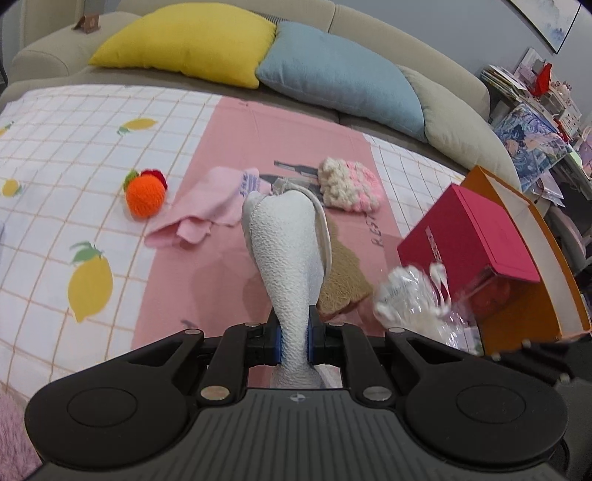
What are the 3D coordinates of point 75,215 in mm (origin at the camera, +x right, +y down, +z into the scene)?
(-238, -34, 224)

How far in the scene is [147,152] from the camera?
0.310 metres

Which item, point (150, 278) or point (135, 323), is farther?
point (150, 278)

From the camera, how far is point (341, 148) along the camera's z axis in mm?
450

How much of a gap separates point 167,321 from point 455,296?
0.265 metres

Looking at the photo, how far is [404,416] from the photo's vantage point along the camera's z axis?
5.0cm

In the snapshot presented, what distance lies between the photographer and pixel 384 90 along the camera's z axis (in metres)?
0.531

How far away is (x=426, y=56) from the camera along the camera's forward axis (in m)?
0.971

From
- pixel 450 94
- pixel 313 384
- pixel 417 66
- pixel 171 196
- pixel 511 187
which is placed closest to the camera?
pixel 313 384

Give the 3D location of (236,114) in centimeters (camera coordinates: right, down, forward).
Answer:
(-10.3, -22.7, 42.4)

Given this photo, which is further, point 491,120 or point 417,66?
point 491,120

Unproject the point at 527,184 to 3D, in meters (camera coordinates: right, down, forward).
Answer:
(0.825, -0.225, 0.713)

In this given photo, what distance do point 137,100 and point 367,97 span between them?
18.24 inches

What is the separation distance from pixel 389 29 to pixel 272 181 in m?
1.160

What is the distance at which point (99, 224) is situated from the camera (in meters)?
0.230

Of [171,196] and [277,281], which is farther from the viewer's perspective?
[171,196]

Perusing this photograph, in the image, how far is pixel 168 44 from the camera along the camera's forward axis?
0.410 meters

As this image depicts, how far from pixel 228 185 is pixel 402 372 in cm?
25.6

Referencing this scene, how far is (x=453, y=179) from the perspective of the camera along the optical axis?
547 millimetres

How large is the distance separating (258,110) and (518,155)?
922 mm

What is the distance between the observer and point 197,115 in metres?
0.391

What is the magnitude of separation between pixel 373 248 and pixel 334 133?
258mm

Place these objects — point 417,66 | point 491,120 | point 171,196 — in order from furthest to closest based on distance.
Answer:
point 491,120 > point 417,66 > point 171,196
